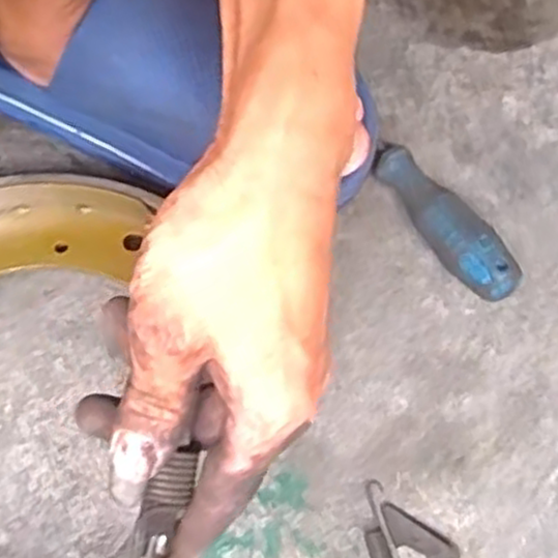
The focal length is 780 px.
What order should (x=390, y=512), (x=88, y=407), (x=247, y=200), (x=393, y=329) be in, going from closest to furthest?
1. (x=247, y=200)
2. (x=88, y=407)
3. (x=390, y=512)
4. (x=393, y=329)

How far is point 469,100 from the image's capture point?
1.480ft

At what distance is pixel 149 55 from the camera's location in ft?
1.238

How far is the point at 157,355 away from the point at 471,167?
9.92 inches

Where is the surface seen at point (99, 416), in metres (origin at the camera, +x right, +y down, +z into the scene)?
(-0.068, 0.052, 0.292)

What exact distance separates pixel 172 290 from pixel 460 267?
0.611ft

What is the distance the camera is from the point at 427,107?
1.481 feet

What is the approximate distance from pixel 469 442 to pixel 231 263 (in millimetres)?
179

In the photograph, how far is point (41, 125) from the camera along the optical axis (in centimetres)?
43.7

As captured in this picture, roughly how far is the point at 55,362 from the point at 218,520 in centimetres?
15.0

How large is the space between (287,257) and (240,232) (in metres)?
0.017

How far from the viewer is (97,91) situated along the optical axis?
38.5cm

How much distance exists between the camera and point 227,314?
0.240 meters

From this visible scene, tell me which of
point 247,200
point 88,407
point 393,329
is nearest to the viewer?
point 247,200

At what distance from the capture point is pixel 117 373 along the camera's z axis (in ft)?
1.252

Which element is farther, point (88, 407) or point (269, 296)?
point (88, 407)

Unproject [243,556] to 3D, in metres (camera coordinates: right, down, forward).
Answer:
(-0.016, 0.123, 0.341)

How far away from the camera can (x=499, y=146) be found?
437mm

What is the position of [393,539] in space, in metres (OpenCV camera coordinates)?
(0.051, 0.115, 0.340)

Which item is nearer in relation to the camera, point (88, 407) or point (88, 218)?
point (88, 407)

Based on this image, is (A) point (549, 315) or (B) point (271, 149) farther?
(A) point (549, 315)

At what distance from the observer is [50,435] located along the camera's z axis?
1.207ft

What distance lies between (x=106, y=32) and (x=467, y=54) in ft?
0.696
